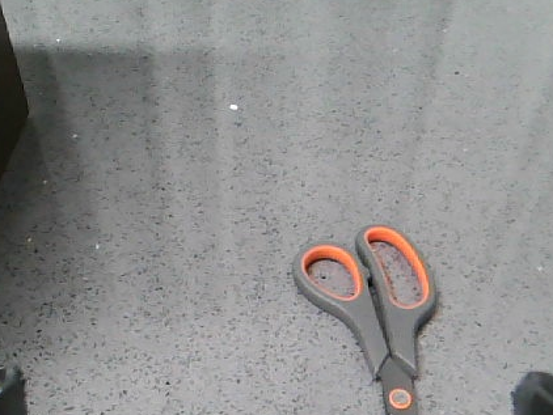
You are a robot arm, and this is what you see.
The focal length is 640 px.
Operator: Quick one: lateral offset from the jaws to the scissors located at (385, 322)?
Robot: 58 mm right, roughly.
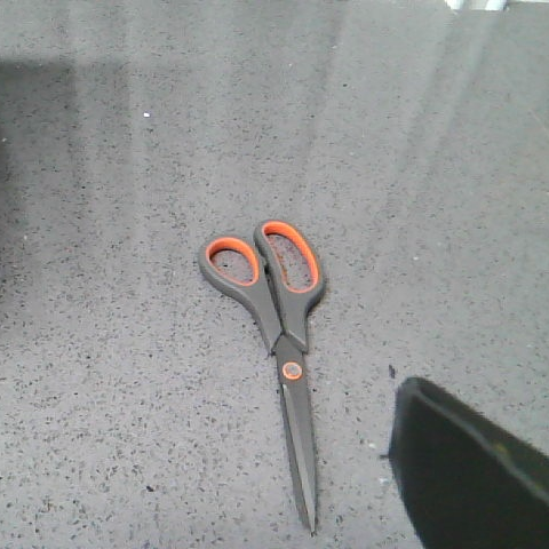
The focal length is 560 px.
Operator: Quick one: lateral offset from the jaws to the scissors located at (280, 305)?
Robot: 56 mm right, roughly.
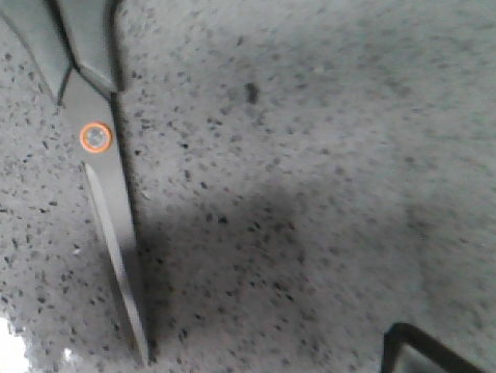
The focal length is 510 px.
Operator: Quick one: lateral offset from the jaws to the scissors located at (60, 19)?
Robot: 47 mm left, roughly.
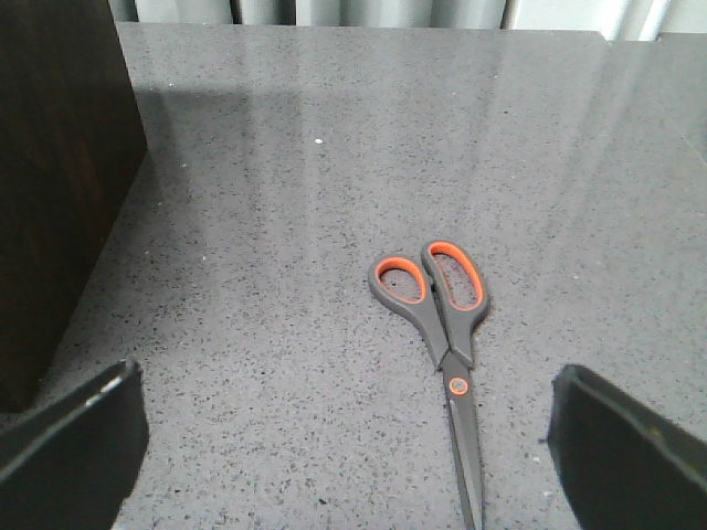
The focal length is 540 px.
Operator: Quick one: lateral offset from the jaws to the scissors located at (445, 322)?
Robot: 58 mm right, roughly.
